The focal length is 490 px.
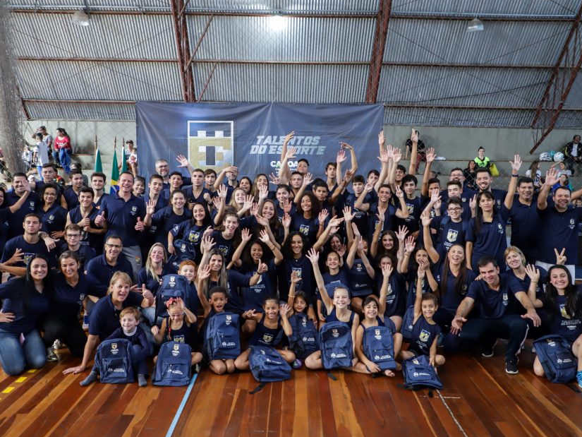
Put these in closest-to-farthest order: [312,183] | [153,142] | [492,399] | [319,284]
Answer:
1. [492,399]
2. [319,284]
3. [312,183]
4. [153,142]

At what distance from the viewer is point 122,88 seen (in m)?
17.1

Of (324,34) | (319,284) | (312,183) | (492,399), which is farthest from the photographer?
(324,34)

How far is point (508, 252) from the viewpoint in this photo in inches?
244

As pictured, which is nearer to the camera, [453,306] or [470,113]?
[453,306]

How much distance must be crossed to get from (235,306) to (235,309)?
0.16 ft

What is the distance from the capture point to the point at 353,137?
35.1 ft

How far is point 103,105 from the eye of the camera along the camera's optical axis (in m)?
17.6

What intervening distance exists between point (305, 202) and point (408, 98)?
11.4m

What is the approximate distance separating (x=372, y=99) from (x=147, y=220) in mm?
10605

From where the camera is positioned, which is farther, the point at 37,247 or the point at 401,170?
the point at 401,170

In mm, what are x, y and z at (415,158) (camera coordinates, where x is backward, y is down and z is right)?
(-8679, -1057, 2187)

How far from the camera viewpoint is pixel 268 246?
6.82m

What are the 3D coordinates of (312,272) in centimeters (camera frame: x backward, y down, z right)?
(-703, 78, 31)

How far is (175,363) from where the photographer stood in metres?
5.44

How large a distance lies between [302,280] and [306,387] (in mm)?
1740

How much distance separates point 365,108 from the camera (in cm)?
1066

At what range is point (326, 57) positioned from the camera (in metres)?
16.1

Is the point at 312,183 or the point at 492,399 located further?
the point at 312,183

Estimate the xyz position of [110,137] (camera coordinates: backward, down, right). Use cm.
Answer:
(-1786, -298, -663)

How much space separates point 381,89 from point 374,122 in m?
6.87

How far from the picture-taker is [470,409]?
195 inches

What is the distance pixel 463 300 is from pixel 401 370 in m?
1.21
